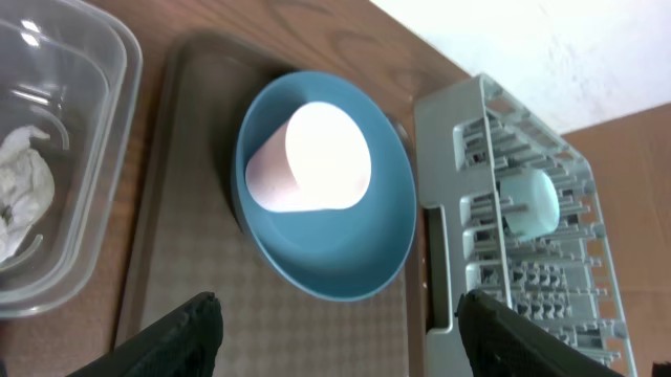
Am I to the right of the dishwasher rack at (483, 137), meaning I should slide left? Reply YES or NO.
NO.
I want to know how far the dishwasher rack is from the camera. Report lengths in centimetres. Just the number.
41.2
